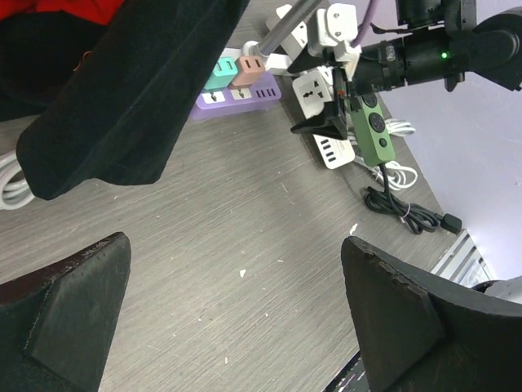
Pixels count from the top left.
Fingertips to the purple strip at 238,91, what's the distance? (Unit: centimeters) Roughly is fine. 40
